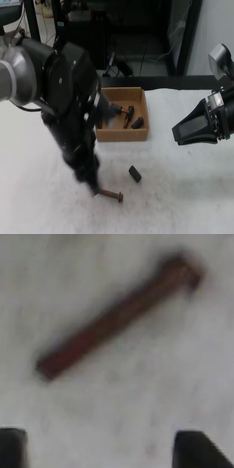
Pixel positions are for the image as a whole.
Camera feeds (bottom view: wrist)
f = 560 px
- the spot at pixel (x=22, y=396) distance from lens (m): 0.225
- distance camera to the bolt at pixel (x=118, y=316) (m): 0.238
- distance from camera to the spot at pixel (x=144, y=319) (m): 0.241
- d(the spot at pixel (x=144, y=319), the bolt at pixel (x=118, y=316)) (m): 0.012
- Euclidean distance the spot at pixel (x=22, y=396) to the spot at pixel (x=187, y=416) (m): 0.071
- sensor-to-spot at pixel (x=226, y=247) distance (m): 0.256
